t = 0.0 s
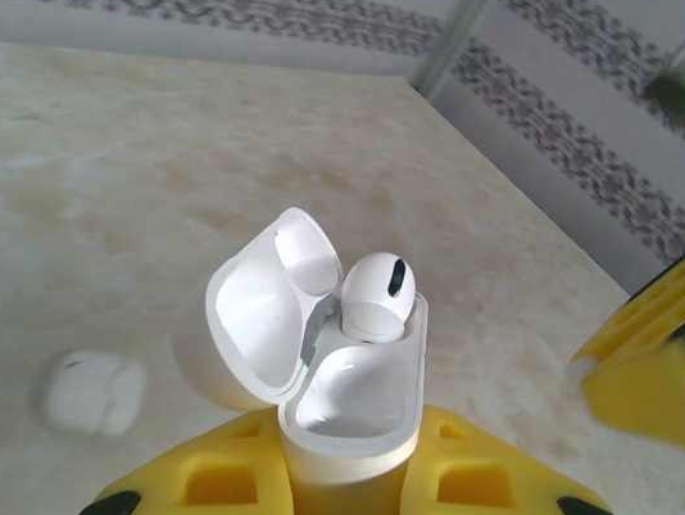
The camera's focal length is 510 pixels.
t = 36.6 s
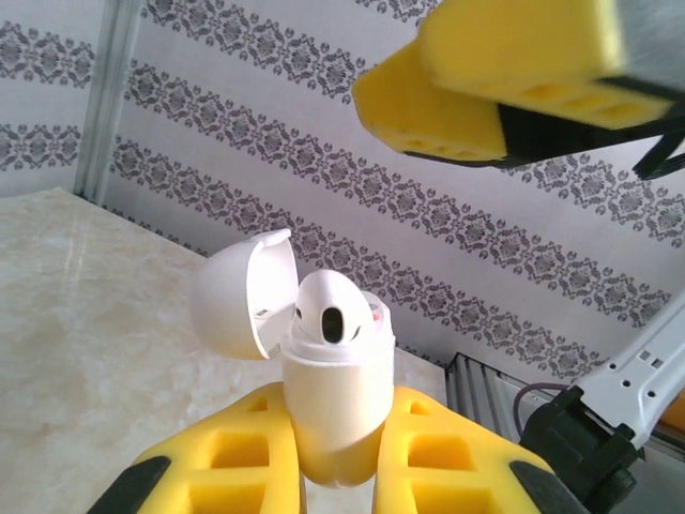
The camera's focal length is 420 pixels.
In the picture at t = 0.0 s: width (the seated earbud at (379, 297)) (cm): 1.5
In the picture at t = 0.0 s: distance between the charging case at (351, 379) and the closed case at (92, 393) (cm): 22.0
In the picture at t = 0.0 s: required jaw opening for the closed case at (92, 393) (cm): 4.7
